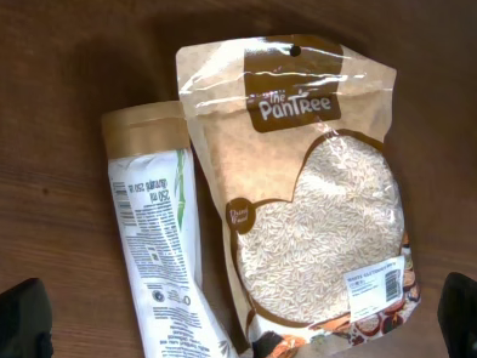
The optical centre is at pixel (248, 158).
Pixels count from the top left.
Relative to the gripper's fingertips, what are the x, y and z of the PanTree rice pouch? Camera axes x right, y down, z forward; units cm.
(2.8, -7.7, 17.8)

